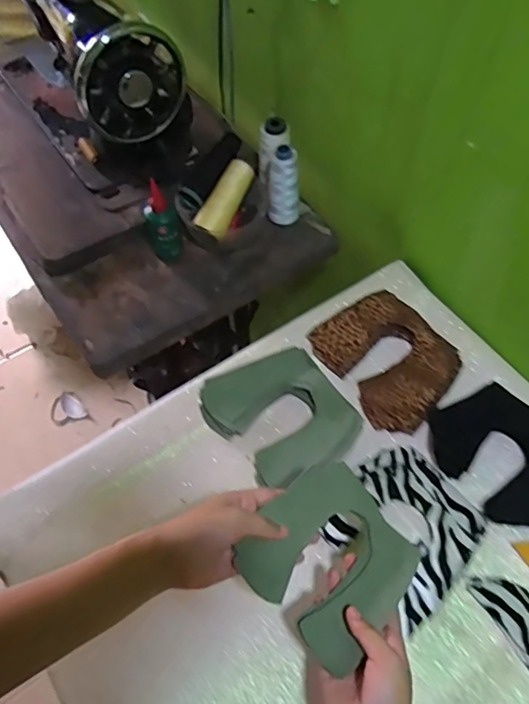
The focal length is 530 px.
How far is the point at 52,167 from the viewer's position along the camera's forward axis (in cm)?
81.7

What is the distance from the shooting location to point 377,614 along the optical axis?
0.421 m

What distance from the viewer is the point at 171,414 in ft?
2.001

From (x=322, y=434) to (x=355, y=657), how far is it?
9.28 inches

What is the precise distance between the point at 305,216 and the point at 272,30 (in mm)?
250

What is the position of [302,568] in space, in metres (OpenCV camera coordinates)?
(0.039, 0.220, 0.519)

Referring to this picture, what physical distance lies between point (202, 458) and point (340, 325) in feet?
0.756

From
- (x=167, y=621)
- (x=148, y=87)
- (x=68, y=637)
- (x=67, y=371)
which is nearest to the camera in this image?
(x=68, y=637)

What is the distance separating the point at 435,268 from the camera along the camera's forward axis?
2.339 feet

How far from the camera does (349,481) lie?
0.461m

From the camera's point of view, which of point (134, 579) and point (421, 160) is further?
point (421, 160)

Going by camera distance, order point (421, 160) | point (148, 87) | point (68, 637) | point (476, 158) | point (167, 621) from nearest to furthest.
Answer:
point (68, 637)
point (167, 621)
point (476, 158)
point (421, 160)
point (148, 87)

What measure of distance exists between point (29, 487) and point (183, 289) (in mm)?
305

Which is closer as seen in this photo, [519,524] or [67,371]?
[519,524]

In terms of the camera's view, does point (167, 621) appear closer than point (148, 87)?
Yes

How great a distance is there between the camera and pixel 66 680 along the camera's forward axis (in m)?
0.471

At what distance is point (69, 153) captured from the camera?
2.736ft

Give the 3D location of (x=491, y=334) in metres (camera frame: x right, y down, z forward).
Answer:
(0.297, -0.022, 0.673)

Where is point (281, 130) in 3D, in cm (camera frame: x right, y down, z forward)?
(2.4, -29.3, 72.0)

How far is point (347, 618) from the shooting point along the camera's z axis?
415mm

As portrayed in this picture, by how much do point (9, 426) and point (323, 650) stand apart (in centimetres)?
119.7

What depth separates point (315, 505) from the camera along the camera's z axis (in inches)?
17.90

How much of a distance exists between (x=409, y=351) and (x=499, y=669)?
1.161ft
